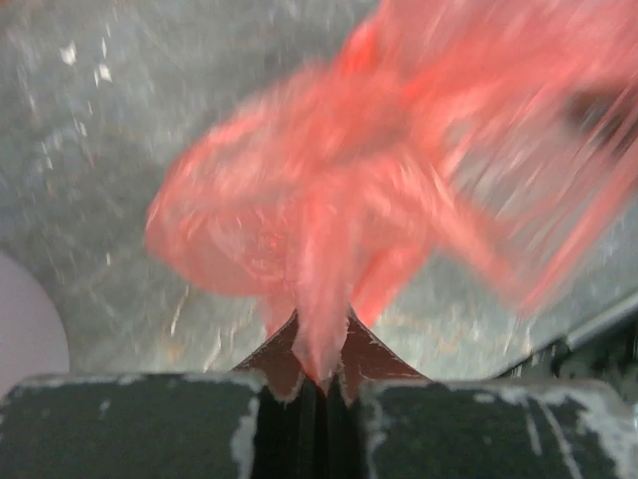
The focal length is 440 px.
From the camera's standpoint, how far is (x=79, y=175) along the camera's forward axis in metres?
0.298

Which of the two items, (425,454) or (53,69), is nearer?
(425,454)

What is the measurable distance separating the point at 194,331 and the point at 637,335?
370 millimetres

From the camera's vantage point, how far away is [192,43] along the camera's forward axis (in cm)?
31.6

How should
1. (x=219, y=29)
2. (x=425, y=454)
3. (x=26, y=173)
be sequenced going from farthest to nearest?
(x=219, y=29), (x=26, y=173), (x=425, y=454)

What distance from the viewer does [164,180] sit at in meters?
0.309

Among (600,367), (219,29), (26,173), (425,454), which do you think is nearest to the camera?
(425,454)

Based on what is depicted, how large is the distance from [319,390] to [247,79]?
11.53 inches

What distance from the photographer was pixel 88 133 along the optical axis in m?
0.300

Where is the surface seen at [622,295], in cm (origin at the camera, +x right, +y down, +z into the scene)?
(27.2, 5.1, 38.0)

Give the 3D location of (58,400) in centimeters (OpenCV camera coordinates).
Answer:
(-1.9, 1.2, 3.3)

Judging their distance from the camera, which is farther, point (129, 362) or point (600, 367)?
point (600, 367)

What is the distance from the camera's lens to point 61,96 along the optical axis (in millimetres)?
298

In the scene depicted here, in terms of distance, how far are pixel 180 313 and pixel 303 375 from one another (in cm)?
25.1

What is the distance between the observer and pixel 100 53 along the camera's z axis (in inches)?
11.95

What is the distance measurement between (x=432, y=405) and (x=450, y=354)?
1.109 ft

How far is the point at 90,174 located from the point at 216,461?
12.36 inches

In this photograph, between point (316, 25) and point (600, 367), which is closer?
point (316, 25)

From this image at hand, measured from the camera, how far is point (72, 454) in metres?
0.030

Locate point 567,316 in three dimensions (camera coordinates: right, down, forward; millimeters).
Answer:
(215, 66, 368)

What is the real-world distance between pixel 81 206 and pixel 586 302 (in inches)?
16.10

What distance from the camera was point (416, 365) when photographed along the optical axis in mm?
340

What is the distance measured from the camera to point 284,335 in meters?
0.099
